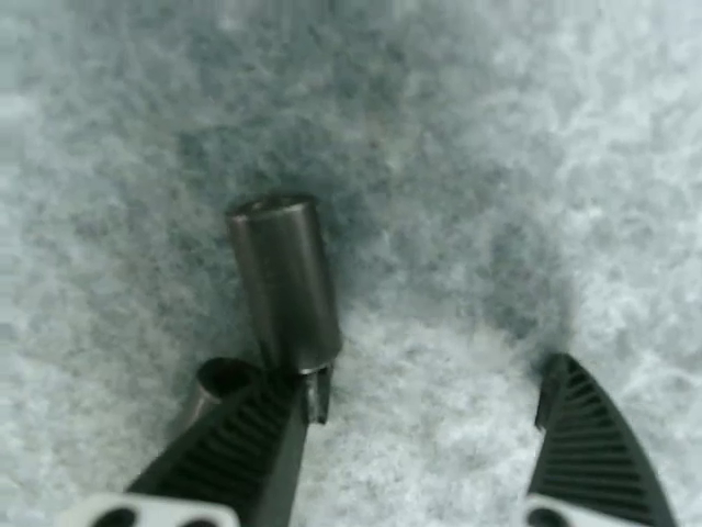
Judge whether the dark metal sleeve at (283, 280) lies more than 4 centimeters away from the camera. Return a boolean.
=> True
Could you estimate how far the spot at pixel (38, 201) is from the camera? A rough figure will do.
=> Roughly 10 centimeters from the viewpoint.
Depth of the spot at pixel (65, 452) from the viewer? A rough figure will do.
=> Estimated at 12 centimeters.
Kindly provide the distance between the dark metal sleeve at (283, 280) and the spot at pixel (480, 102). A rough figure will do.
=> Close to 5 centimeters.
